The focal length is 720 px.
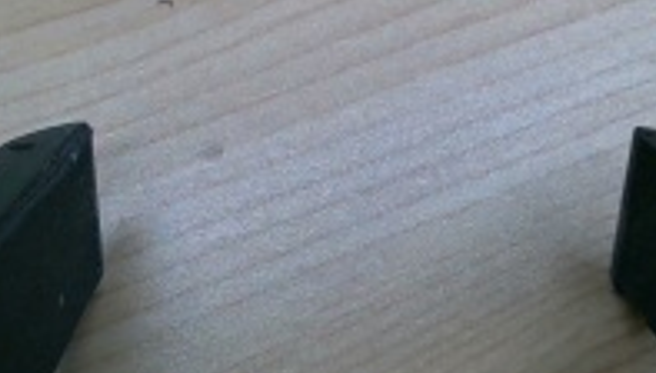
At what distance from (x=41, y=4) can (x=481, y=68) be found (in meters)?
0.077

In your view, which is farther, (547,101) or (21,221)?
(547,101)

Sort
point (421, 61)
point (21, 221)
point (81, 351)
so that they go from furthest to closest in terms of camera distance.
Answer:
point (421, 61), point (81, 351), point (21, 221)

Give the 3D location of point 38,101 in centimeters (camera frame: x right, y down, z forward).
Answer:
(-4.8, -1.4, 11.5)

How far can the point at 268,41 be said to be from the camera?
0.122 meters

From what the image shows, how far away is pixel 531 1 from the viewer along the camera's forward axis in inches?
5.04

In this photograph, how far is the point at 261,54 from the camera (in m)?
0.121

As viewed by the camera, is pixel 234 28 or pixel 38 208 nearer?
pixel 38 208

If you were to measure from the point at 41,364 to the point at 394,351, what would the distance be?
0.160ft

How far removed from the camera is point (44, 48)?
0.119m

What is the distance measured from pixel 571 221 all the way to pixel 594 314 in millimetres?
14

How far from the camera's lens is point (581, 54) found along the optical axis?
12.4 centimetres

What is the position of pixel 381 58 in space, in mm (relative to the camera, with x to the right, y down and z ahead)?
(9, -22, 122)

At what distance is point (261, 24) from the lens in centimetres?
12.3

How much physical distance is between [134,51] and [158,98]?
10mm

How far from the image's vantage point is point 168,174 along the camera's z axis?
4.38 inches

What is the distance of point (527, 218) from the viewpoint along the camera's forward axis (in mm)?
112

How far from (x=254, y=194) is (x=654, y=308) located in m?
0.057

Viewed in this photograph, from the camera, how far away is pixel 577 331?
0.105 m

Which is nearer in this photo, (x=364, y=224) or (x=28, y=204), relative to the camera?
(x=28, y=204)

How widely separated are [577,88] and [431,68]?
2.4 cm

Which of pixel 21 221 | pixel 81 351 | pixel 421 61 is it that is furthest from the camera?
pixel 421 61

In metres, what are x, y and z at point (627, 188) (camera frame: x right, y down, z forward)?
(0.037, 0.000, 0.092)
